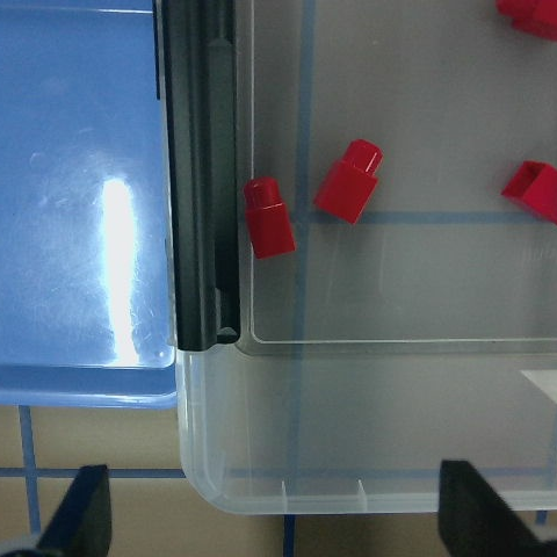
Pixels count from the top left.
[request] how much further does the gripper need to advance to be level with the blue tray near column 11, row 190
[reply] Roughly 27.7 cm.
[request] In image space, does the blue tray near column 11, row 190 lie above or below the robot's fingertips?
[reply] The blue tray near column 11, row 190 appears above the robot's fingertips in the image.
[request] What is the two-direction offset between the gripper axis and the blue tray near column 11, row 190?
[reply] Go 18.8 cm to the left and 9.8 cm up.
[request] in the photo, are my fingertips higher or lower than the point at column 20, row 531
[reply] In the photo, the fingertips appear higher than the point at column 20, row 531.
